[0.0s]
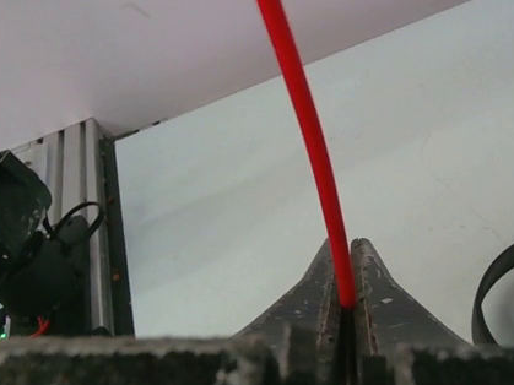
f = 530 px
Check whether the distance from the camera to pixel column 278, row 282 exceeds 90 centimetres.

No

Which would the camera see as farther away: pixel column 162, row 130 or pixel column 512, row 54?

Pixel column 162, row 130

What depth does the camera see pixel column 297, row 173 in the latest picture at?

55.5 centimetres

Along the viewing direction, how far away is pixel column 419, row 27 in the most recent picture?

69.1 centimetres

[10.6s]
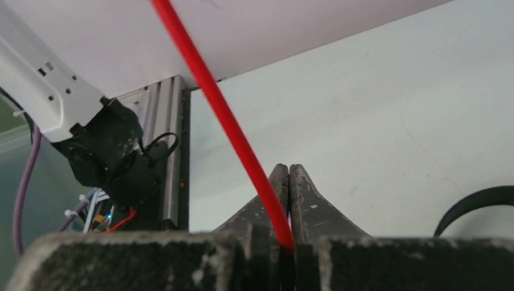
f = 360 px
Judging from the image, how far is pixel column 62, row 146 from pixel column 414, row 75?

47.6 centimetres

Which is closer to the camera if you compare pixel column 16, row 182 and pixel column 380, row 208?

Pixel column 380, row 208

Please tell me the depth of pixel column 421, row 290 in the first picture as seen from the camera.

40.5 centimetres

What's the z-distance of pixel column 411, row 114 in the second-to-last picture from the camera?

56.4 centimetres

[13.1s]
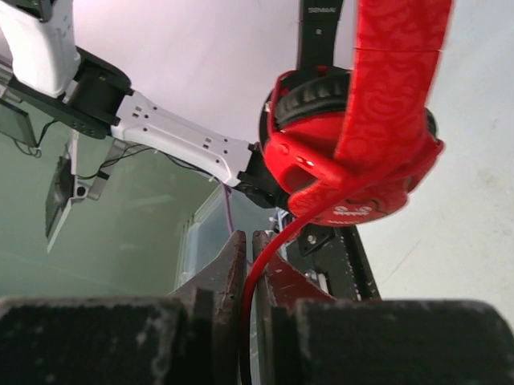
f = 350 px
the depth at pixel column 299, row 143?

15.5 centimetres

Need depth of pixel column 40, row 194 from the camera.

123.9 centimetres

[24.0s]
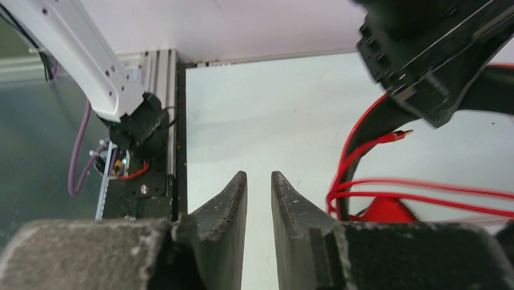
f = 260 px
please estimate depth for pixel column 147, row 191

46.2 centimetres

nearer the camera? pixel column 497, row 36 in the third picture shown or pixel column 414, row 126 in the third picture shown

Pixel column 414, row 126 in the third picture shown

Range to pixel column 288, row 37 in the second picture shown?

72.5 centimetres

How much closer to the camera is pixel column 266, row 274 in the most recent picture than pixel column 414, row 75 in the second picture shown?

11.9 centimetres

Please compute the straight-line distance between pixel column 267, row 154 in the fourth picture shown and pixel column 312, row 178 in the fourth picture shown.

9.8 centimetres

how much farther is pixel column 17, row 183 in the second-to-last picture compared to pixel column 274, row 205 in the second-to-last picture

64.6 centimetres

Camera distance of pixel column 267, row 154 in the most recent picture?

51.6 centimetres

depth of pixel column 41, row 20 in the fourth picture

26.7 centimetres

